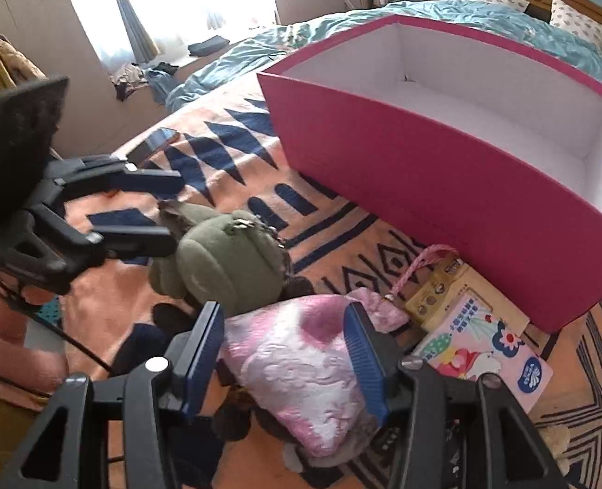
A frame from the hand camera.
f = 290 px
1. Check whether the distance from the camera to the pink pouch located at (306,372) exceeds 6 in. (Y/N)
N.
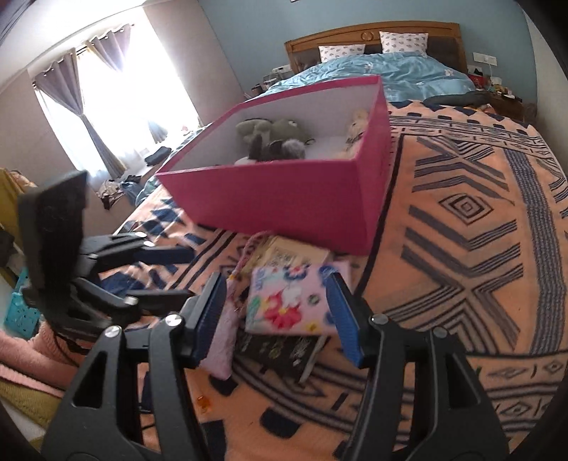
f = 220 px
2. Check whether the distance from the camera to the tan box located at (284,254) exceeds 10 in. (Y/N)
N.
